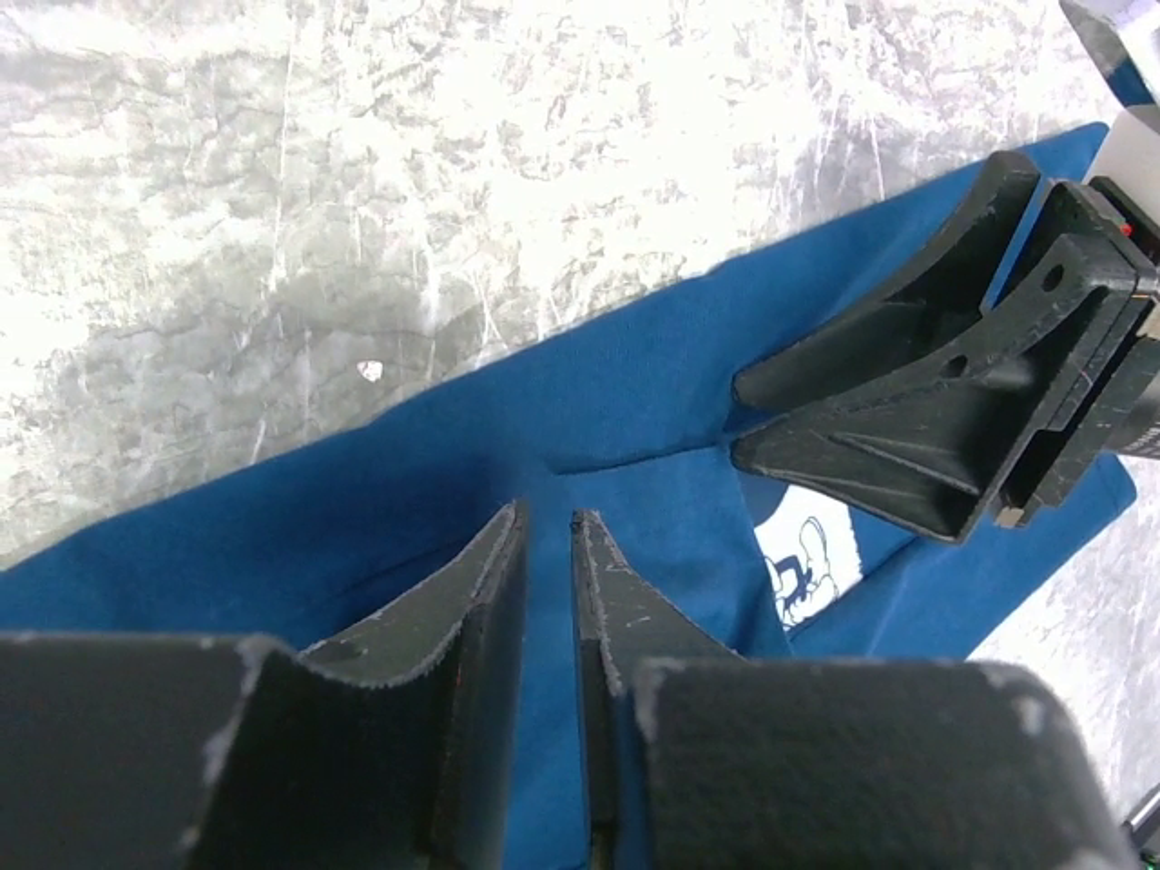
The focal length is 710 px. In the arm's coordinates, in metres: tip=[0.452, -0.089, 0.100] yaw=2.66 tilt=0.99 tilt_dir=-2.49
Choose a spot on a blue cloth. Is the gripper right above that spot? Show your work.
Blue cloth: at (606, 417)
Where the gripper would land: (423, 491)
Offset right in the image ~ 0.065 m
Offset up in the image ~ 0.023 m
Image right, in the arm's axes = (cos(yaw), sin(yaw)) = (cos(2.66), sin(2.66)) = (-0.886, 0.463)
Image up, in the arm's axes = (-sin(yaw), cos(yaw)) = (-0.463, -0.886)
Move = offset right * image right + offset up * image up = 0.065 * (-0.886, 0.463) + 0.023 * (-0.463, -0.886) = (-0.068, 0.010) m
Goal = tip + move = (0.452, -0.089) + (-0.068, 0.010) = (0.384, -0.079) m
Length of the move = sqrt((-0.068)**2 + 0.010**2) = 0.069 m
Lined up (within 0.02 m)? 0.069 >= 0.02, so no
